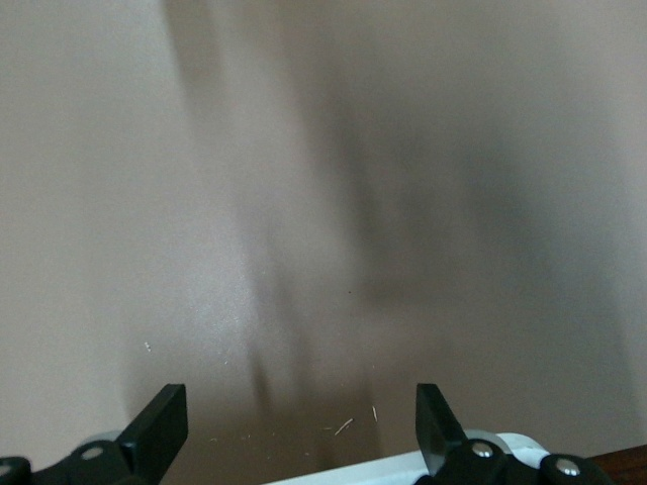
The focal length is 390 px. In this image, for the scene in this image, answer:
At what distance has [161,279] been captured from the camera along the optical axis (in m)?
0.272

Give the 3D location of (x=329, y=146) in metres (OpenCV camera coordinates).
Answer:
(0.002, -0.071, 0.276)

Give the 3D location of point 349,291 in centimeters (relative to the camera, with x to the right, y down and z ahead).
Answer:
(1.6, 3.1, 27.6)

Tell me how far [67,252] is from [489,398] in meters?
0.315

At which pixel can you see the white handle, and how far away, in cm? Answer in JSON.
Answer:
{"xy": [392, 470], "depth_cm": 13.7}

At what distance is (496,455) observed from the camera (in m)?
0.101

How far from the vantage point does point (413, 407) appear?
10.91 inches

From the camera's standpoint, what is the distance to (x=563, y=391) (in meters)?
0.280

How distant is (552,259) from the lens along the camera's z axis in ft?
0.919

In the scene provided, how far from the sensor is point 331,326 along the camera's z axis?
275 mm

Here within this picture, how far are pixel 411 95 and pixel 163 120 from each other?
0.176 metres

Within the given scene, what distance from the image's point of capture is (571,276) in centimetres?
28.0

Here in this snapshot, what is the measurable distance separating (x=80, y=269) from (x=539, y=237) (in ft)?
1.066

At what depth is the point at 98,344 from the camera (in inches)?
10.64

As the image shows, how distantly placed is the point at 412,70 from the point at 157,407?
0.261 meters
